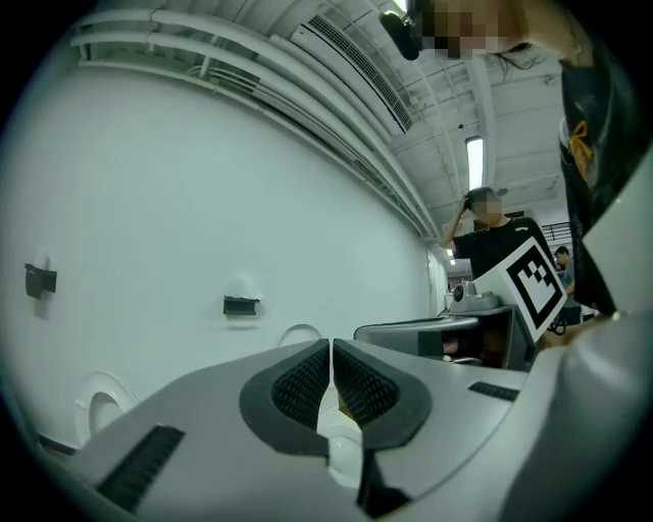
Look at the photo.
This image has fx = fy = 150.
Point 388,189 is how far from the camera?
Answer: Point 388,189 sits about 202.8 cm away.
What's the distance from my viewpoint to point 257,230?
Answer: Estimated at 88.4 cm.
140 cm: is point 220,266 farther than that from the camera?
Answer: No
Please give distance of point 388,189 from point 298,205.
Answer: Estimated: 155.3 cm.
